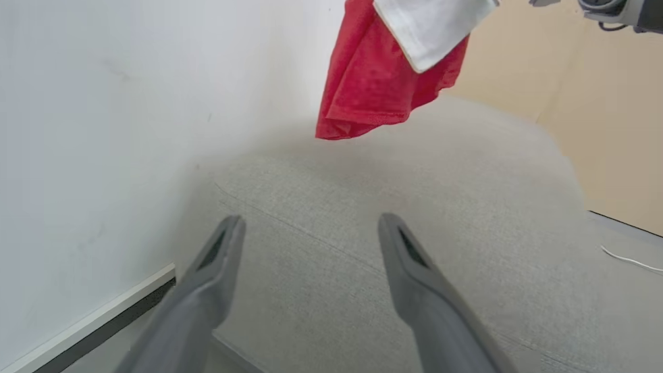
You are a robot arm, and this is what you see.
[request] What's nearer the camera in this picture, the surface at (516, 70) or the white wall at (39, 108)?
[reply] That's the white wall at (39, 108).
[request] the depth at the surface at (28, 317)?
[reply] Depth: 37.9 cm.
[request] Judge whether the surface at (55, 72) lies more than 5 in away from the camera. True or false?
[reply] true
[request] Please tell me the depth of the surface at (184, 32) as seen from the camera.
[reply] That's 45.3 cm.
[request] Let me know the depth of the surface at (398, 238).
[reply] I'd estimate 9.5 cm.
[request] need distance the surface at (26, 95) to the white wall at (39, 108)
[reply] Estimated: 1.8 cm.
